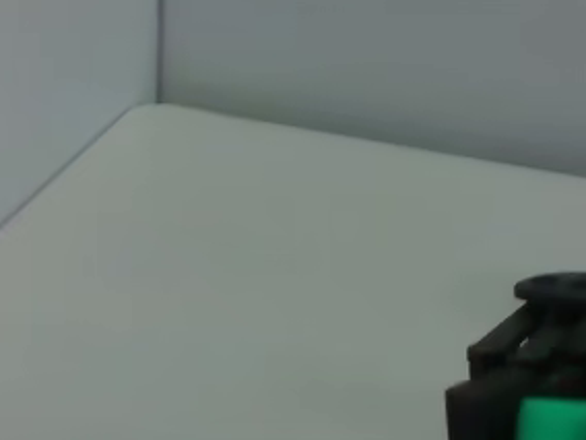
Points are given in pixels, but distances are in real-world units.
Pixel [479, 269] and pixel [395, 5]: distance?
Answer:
The distance is about 19.2 cm.
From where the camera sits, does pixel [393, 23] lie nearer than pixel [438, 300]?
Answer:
No
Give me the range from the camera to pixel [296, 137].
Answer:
Roughly 80.7 cm.
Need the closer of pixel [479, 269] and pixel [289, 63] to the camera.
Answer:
Pixel [479, 269] sits closer.
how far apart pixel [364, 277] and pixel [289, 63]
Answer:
About 20.9 cm, straight-line.
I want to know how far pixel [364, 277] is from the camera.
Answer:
65.6 cm from the camera.
